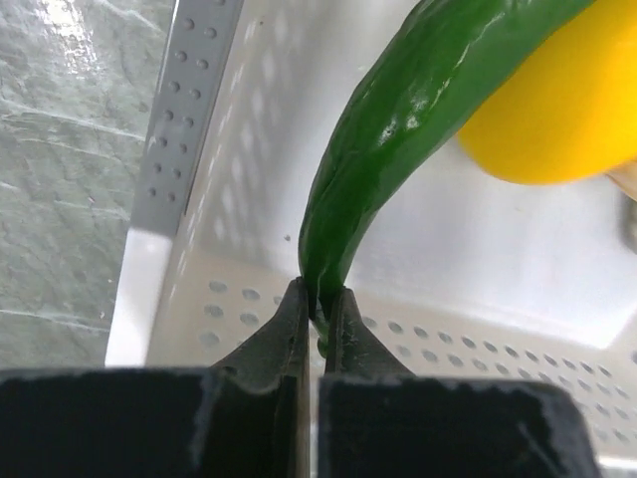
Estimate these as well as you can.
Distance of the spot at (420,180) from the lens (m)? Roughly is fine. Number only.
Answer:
0.20
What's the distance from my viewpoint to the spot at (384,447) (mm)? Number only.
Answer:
30
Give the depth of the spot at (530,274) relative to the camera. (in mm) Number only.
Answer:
234
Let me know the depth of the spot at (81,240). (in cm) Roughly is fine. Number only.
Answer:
20
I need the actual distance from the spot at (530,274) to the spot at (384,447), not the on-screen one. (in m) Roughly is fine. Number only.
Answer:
0.23
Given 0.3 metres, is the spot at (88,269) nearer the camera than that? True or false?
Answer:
true
